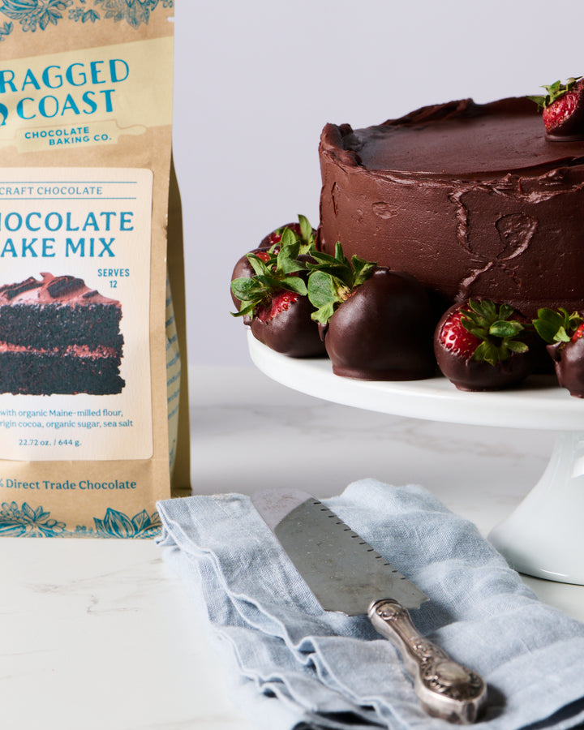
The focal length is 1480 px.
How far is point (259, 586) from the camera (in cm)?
63.4
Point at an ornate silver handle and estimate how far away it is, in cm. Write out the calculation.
Position in the image: (431, 667)
Endpoints: (374, 601), (474, 719)
Size in the image = √((474 − 374)² + (719 − 601)²) = 155 px
Real size ≈ 5.6 cm
Depth = focal length × real size ÷ size in the image = 1480 × 5.6 ÷ 155 = 53.5 cm
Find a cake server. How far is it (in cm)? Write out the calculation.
Position in the image: (370, 596)
Endpoints: (271, 491), (477, 716)
Size in the image = √((477 − 271)² + (716 − 491)²) = 305 px
Real size ≈ 12.4 cm
Depth = focal length × real size ÷ size in the image = 1480 × 12.4 ÷ 305 = 60.2 cm
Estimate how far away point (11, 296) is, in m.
0.747
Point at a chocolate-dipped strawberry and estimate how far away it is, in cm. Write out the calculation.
Position in the image: (371, 319)
Endpoints: (313, 253), (425, 376)
Size in the image = √((425 − 313)² + (376 − 253)²) = 166 px
Real size ≈ 7.0 cm
Depth = focal length × real size ÷ size in the image = 1480 × 7.0 ÷ 166 = 62.4 cm
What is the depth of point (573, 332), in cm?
59.5
